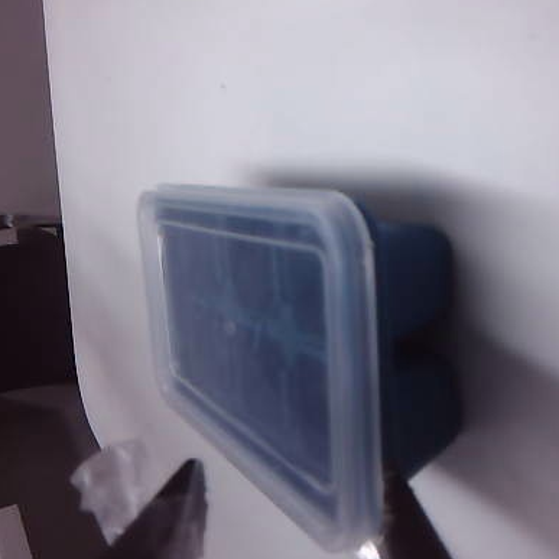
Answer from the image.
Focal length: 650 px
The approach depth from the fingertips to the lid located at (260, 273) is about 2.5 in.
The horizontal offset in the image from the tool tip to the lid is 0.5 in to the left.
